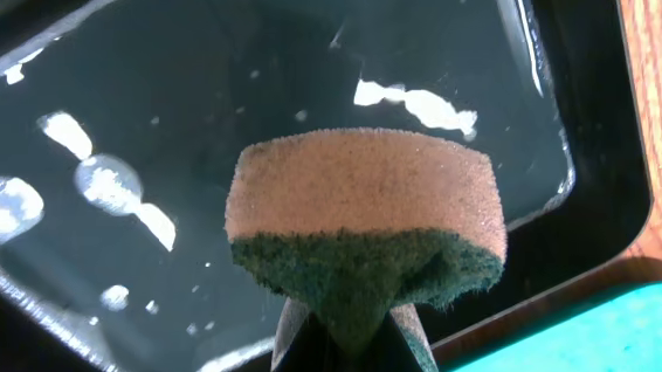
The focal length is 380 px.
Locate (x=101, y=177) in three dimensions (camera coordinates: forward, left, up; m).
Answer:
(0.160, 0.094, 0.004)

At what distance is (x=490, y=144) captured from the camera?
166mm

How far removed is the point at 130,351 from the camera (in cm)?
20.1

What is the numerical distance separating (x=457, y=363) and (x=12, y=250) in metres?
0.233

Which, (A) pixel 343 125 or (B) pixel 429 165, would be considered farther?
(A) pixel 343 125

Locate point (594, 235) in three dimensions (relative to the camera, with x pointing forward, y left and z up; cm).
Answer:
(16.1, -11.6, -2.2)

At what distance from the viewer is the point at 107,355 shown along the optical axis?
20.1 cm

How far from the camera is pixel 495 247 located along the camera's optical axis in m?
0.071

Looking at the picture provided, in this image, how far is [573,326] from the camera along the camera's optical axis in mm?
225

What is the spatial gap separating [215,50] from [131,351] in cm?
16.0

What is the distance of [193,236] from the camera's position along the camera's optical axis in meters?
0.176

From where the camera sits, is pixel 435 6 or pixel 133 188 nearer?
pixel 435 6

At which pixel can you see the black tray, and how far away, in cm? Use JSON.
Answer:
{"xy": [592, 108], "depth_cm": 14.2}

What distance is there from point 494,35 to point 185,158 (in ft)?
0.440

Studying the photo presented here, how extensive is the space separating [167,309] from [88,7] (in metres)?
0.136

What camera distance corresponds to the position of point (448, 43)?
0.146 metres

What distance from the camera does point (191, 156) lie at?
0.159m

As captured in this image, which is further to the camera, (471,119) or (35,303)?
(35,303)
